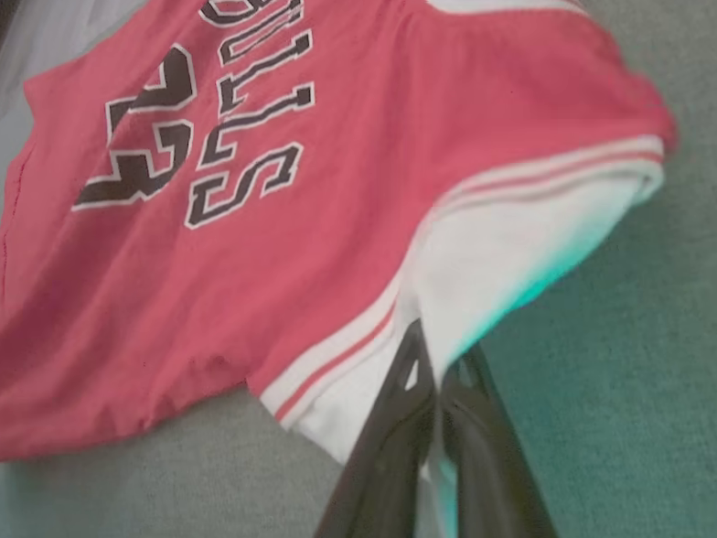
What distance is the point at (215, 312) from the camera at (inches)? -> 8.2in
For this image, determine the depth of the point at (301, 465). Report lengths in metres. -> 0.181m
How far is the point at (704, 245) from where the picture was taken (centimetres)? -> 12.0cm
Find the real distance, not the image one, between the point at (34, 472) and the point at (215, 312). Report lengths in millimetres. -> 171mm
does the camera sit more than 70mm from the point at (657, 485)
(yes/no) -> yes
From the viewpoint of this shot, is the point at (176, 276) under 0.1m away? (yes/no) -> no
